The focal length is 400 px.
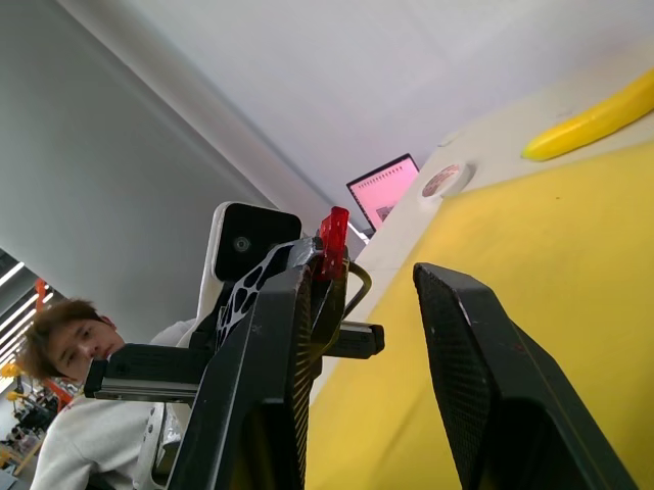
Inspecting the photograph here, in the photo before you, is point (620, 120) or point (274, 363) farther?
point (620, 120)

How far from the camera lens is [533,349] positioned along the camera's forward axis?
66 millimetres

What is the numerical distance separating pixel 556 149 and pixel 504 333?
0.523m

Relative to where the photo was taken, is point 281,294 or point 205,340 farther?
point 205,340

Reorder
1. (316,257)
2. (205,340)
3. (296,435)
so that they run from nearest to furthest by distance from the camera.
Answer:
(296,435) → (316,257) → (205,340)

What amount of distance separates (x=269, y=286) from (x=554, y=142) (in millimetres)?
535

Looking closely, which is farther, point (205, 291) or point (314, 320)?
point (205, 291)

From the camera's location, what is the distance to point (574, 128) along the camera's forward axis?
1.586ft

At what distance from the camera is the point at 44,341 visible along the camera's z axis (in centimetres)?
90.2

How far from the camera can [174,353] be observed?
0.151 metres

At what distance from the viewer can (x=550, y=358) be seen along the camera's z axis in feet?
0.215

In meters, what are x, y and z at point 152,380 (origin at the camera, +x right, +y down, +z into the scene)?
(-0.061, 0.048, 0.142)

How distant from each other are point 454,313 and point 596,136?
1.669 feet

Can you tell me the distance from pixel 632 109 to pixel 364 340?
0.456 metres

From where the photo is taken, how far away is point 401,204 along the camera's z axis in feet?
2.587

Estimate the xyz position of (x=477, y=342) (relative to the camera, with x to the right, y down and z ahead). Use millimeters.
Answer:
(25, 16, 66)

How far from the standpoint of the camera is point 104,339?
946 mm

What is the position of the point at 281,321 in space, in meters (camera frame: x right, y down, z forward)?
(-0.008, 0.013, 0.070)

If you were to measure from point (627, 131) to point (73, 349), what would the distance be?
1.087 metres

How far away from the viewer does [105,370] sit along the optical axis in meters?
0.136

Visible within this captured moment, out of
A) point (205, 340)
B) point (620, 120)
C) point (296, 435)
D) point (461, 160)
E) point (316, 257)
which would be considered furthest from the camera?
point (461, 160)

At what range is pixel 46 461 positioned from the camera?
0.858 meters

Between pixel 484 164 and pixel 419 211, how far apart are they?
0.130m
